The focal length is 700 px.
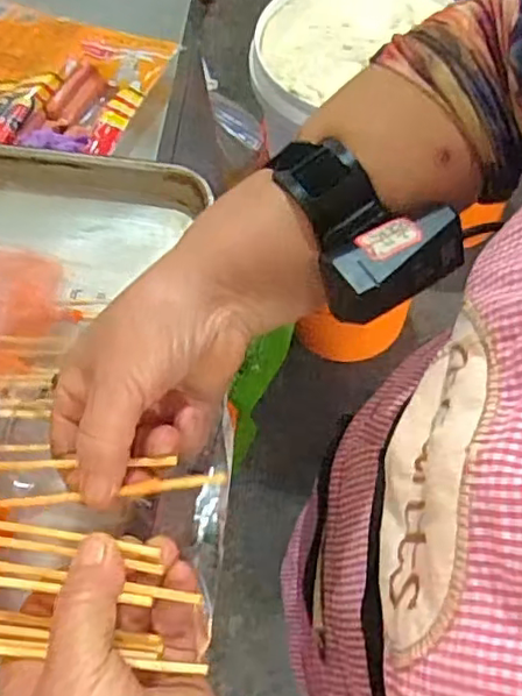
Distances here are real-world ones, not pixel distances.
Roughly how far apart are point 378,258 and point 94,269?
0.207 metres

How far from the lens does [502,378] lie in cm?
24.9

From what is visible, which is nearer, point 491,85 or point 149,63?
point 491,85

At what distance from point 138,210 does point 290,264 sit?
8.69 inches

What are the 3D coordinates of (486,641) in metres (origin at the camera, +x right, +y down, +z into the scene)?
(0.070, 0.090, 0.222)

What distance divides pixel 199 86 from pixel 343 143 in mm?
1014

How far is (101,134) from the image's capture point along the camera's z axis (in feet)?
2.253

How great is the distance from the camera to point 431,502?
25.3 centimetres

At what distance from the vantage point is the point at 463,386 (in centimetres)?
26.4

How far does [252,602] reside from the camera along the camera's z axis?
1.277 m

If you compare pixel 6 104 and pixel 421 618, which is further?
pixel 6 104

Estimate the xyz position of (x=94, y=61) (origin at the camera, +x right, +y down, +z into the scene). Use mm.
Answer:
(-180, -314, 749)

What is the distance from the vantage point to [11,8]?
0.798 metres

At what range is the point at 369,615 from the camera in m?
0.336

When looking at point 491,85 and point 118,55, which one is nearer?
point 491,85

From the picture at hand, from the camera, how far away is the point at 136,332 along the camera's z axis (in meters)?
0.302

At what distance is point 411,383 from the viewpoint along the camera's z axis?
15.67 inches

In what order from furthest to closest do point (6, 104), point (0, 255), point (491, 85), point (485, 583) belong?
point (6, 104) → point (0, 255) → point (491, 85) → point (485, 583)

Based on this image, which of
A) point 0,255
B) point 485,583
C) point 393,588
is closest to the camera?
point 485,583

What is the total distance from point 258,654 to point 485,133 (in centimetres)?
115.8

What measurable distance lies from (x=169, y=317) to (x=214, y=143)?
3.681 ft

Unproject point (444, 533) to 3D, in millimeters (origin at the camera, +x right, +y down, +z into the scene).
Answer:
(63, 63, 243)

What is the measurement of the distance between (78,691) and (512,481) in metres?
0.163
